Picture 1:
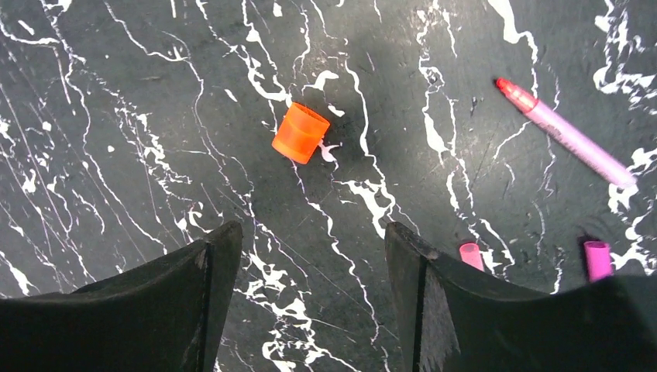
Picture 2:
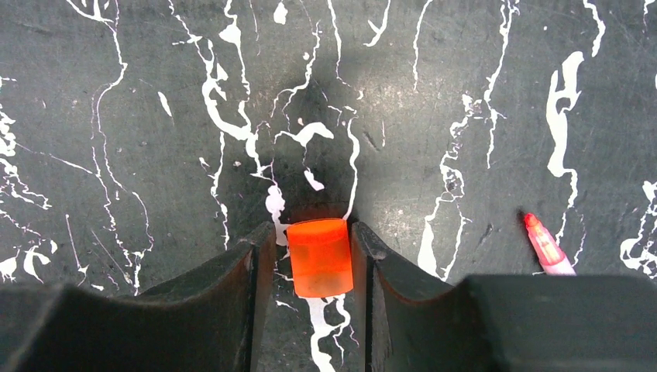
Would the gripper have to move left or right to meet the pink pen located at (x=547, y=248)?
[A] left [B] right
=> B
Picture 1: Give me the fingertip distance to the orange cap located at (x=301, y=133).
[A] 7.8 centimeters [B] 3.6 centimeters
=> A
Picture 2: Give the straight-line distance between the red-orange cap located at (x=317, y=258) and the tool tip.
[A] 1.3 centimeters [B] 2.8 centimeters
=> A
